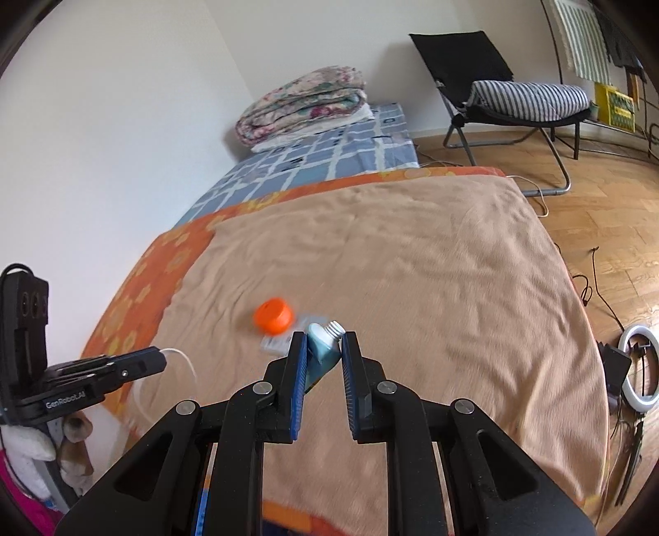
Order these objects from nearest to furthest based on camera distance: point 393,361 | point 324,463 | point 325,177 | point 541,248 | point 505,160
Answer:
point 324,463, point 393,361, point 541,248, point 325,177, point 505,160

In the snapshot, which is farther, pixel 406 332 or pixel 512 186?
pixel 512 186

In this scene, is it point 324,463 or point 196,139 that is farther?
point 196,139

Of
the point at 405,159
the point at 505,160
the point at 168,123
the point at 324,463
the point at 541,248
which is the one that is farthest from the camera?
the point at 505,160

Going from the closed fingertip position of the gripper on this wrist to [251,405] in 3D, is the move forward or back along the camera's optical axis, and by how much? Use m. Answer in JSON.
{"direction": "back", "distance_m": 0.063}

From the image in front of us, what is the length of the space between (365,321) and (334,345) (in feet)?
0.545

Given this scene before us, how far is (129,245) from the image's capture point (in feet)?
2.548

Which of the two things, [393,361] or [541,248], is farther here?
[541,248]

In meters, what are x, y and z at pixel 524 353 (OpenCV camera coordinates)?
(0.197, 0.078, 0.183)

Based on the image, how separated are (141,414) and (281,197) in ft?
1.894

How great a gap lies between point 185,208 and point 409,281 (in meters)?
1.125

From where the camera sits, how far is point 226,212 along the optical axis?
711 millimetres

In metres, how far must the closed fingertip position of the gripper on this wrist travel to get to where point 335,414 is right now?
0.129

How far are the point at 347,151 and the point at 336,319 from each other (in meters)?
0.692

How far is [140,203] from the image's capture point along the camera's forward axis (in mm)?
822

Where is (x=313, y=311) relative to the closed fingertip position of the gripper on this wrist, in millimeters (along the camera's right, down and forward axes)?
(-15, 10, 185)

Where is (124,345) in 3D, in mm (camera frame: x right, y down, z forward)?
(-470, 167, 441)

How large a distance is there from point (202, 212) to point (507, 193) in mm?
996

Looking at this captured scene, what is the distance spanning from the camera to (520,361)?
179mm

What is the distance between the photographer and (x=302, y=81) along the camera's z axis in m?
0.985

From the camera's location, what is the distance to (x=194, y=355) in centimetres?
32.6

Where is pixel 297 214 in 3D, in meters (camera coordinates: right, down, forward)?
(-0.053, -0.119, 0.494)

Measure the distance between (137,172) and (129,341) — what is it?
29.87 inches

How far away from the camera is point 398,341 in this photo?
24.9cm

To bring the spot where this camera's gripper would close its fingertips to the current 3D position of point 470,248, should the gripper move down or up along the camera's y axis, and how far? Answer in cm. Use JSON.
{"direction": "up", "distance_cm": 7.0}

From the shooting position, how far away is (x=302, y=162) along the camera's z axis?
88.1cm

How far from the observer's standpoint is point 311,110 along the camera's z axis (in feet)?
3.648
